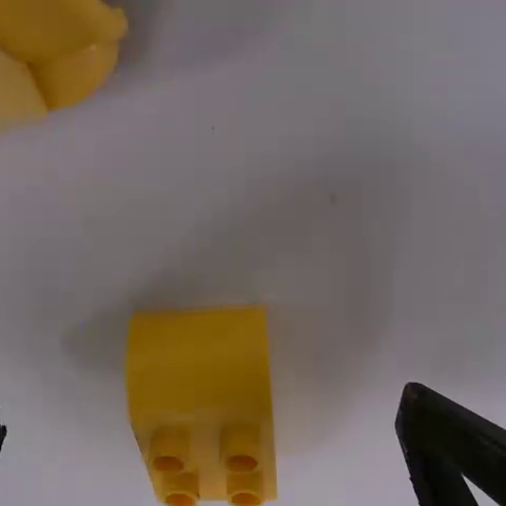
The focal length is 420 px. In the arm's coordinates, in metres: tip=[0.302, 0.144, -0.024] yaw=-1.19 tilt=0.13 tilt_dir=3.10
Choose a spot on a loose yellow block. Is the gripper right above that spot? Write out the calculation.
Loose yellow block: at (203, 401)
Going straight down, the gripper lands at: (198, 409)
Offset right in the picture ≈ 0.001 m
Offset up in the picture ≈ 0.010 m
Picture right, in the arm's axes = (cos(yaw), sin(yaw)) = (cos(-1.19), sin(-1.19)) = (0.372, -0.928)
Picture up, in the arm's axes = (-sin(yaw), cos(yaw)) = (0.928, 0.372)
Move = offset right * picture right + offset up * picture up = 0.001 * (0.372, -0.928) + 0.010 * (0.928, 0.372) = (0.010, 0.003) m
Goal = tip + move = (0.302, 0.144) + (0.010, 0.003) = (0.312, 0.147) m
Distance to move = sqrt(0.010^2 + 0.003^2) = 0.010 m
Lined up (within 0.02 m)? 0.010 < 0.02, so yes
